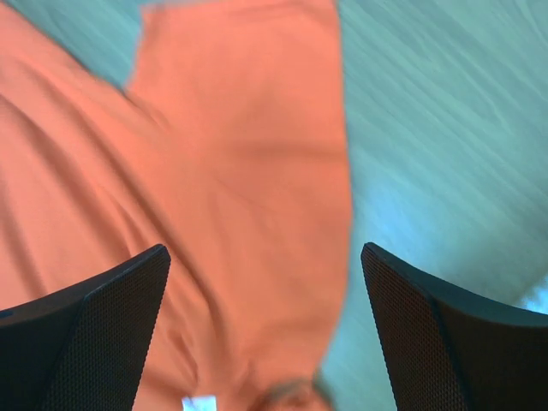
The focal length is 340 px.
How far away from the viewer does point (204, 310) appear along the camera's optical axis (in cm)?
28.3

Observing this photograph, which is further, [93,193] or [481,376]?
[93,193]

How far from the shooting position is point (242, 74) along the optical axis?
0.26 metres

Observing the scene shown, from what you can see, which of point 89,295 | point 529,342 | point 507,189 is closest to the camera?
point 529,342

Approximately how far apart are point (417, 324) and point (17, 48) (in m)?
0.35

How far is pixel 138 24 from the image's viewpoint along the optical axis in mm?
268

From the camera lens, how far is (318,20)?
25.1 cm

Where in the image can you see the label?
(199, 402)

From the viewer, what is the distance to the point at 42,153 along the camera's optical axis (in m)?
0.29

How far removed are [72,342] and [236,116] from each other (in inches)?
8.38

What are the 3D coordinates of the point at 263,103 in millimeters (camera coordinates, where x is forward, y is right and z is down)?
(262, -10, -81)

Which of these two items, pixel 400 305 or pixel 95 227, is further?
pixel 95 227

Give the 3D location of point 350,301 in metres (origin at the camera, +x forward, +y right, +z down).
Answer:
(0.269, 0.060, 0.075)

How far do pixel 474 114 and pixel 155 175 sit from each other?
249 mm

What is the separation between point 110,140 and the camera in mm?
278

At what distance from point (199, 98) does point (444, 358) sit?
0.810 ft

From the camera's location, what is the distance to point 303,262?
27.0 cm

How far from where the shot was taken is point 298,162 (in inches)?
10.35
